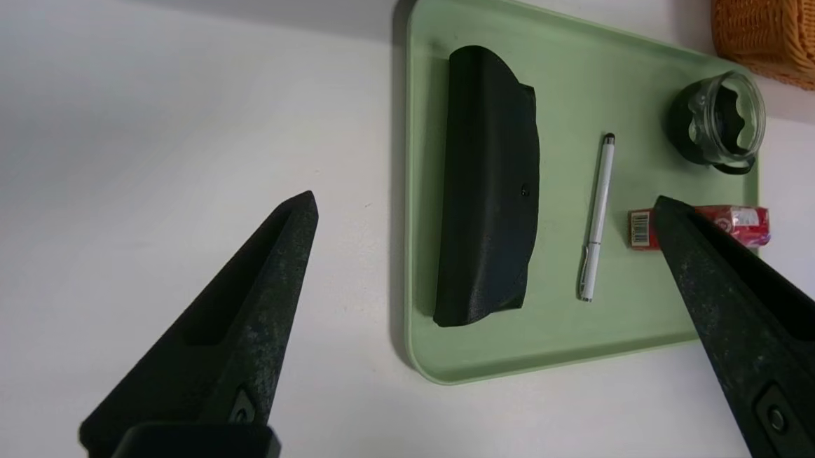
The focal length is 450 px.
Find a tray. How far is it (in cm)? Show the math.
Position in the image: (608, 75)
Opposite edges: (579, 361), (583, 21)
Size in pixels = sqrt((583 - 579)**2 + (361 - 21)**2) = 340 px
Real size ~ 27.2 cm
Depth = focal length * real size / size in pixels = 450 * 27.2 / 340 = 36.0 cm
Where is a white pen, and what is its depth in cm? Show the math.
Position in the image: (599, 212)
Opposite edges: (584, 300), (610, 133)
Size in pixels = sqrt((610 - 584)**2 + (300 - 133)**2) = 169 px
Real size ~ 13.8 cm
Depth = focal length * real size / size in pixels = 450 * 13.8 / 169 = 36.7 cm
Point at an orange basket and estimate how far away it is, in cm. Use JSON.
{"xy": [771, 35], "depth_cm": 38.0}
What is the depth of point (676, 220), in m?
0.110
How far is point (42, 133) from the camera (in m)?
0.216
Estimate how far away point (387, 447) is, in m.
0.289
